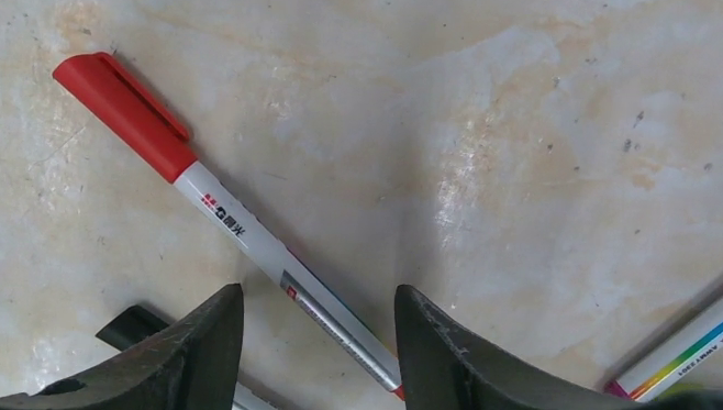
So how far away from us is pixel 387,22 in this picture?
13.1 cm

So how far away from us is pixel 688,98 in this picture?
13.8 cm

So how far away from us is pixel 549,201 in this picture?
14.5 cm

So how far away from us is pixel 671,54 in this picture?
13.5 cm

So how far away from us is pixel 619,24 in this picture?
13.2 cm

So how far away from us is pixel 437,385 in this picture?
7.8 cm

